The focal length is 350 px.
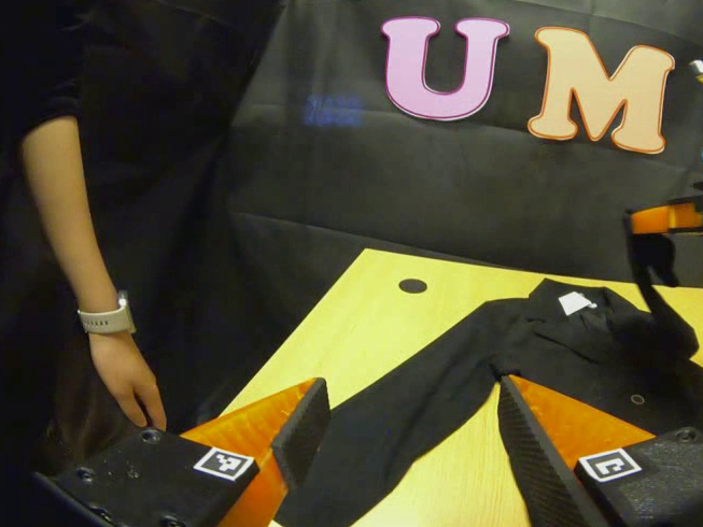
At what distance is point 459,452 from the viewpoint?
29.3 centimetres

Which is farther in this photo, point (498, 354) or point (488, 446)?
point (498, 354)

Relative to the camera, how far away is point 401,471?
0.272 m

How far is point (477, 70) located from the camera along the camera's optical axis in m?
0.613

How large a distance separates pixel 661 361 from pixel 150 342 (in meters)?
0.929

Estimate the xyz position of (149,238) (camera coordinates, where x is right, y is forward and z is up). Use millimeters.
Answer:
(-426, 618, 44)

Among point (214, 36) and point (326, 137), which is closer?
point (214, 36)

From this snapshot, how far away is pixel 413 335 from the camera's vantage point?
0.478 meters

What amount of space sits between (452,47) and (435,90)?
5.23 inches

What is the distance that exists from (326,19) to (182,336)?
0.984 meters

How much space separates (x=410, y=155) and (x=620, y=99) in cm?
52.9

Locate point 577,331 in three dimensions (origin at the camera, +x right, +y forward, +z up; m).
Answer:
(0.344, 0.439, -0.134)

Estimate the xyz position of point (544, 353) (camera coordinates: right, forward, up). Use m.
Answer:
(0.258, 0.404, -0.151)

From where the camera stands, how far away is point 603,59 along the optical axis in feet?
1.506

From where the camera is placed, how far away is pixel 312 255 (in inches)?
36.72

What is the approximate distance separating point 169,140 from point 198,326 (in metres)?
0.503

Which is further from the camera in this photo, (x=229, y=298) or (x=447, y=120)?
(x=229, y=298)

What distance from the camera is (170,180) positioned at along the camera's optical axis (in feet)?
2.128

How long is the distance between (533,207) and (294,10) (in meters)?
0.905

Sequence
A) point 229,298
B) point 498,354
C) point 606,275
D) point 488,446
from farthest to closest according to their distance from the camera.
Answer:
1. point 229,298
2. point 606,275
3. point 498,354
4. point 488,446

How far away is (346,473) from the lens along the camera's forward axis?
0.266 m

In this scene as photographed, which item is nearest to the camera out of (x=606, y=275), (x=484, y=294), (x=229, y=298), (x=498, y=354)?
(x=498, y=354)

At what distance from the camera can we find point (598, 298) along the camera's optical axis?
1.664 feet
